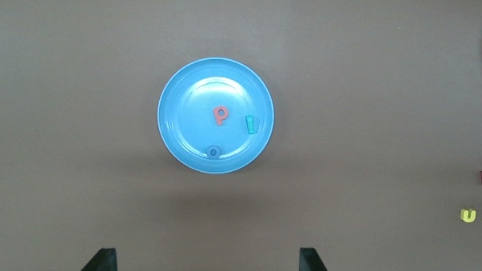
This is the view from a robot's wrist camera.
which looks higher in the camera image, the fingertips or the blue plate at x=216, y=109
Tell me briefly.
The blue plate at x=216, y=109 is higher in the camera image.
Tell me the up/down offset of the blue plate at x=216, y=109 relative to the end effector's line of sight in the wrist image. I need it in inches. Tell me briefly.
3.0 inches up in the wrist view.
